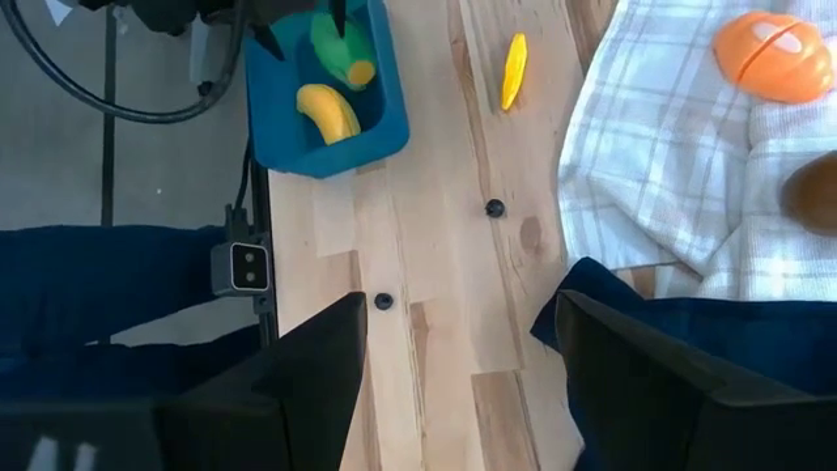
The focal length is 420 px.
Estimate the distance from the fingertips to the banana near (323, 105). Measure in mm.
around 323 mm
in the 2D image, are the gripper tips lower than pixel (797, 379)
no
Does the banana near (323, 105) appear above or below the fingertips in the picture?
above
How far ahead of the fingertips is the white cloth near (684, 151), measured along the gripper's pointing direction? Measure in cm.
around 21.1 cm
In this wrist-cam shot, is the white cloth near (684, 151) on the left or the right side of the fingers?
right
